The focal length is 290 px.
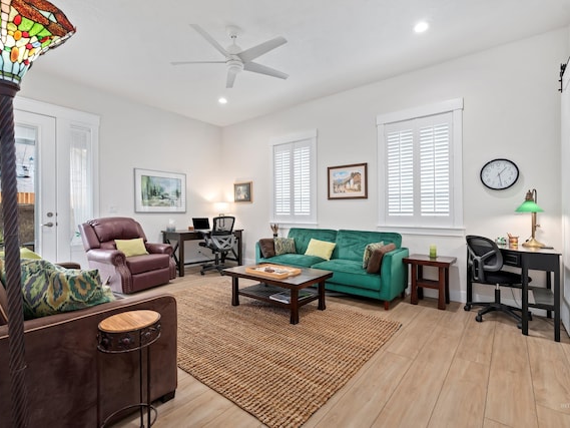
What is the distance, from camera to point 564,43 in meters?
3.06

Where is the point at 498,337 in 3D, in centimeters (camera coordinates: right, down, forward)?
(196, 113, 265)

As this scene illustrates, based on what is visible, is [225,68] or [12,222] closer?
[12,222]

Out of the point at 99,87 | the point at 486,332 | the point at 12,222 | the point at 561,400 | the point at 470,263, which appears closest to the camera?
the point at 12,222

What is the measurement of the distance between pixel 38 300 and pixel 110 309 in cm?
31

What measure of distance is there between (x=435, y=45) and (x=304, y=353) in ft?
11.9

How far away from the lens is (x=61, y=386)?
1379 millimetres

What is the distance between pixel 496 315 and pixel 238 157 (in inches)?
205

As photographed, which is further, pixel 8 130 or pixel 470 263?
pixel 470 263

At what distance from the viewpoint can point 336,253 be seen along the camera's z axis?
179 inches

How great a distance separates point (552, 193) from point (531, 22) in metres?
1.80

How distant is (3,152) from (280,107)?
16.3 ft

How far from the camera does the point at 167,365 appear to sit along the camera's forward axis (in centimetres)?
179

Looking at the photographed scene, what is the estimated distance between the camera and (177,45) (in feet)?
11.2

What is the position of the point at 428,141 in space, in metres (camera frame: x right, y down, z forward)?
(1.93, -0.97, 3.91)

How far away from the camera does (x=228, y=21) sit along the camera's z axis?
9.74ft

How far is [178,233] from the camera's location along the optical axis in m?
5.34

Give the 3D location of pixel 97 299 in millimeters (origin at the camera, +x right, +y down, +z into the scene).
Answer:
(-1024, 466, 1620)

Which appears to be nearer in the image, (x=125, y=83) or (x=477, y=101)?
(x=477, y=101)

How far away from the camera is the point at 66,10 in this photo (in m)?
2.81

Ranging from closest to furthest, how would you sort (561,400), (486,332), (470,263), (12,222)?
1. (12,222)
2. (561,400)
3. (486,332)
4. (470,263)

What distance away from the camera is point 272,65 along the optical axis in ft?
12.7

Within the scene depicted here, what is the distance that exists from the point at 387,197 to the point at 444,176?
2.64 ft
